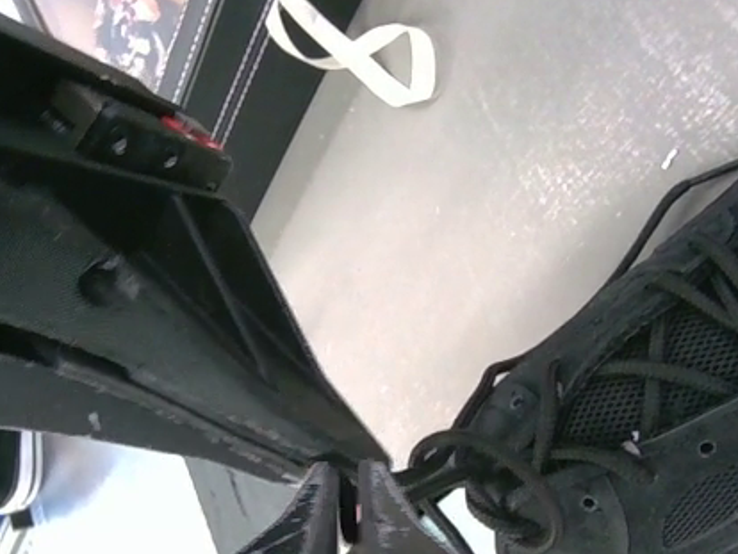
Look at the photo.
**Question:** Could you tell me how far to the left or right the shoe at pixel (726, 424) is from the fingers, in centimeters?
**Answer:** right by 8.8 cm

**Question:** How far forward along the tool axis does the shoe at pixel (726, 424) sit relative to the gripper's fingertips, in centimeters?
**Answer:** approximately 1.6 cm

